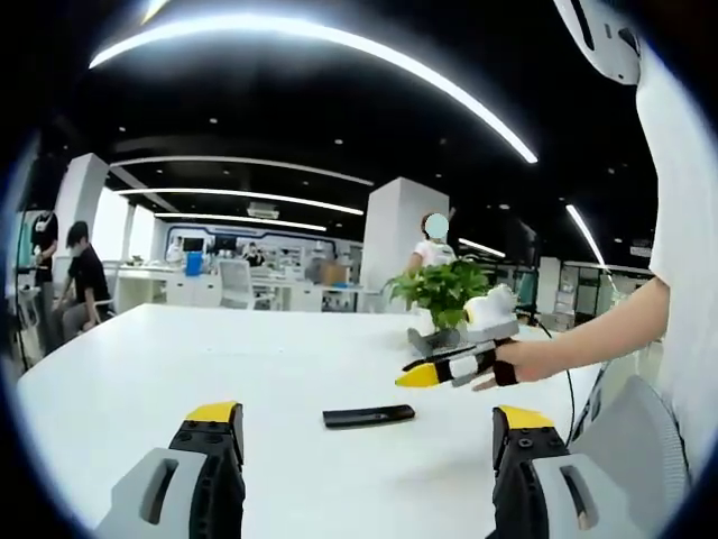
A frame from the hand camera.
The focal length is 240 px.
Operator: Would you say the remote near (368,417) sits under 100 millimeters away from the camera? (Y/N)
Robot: N
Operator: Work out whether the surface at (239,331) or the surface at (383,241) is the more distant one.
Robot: the surface at (383,241)
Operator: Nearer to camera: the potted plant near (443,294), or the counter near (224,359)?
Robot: the counter
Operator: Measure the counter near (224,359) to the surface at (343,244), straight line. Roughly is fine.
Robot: 4483 millimeters
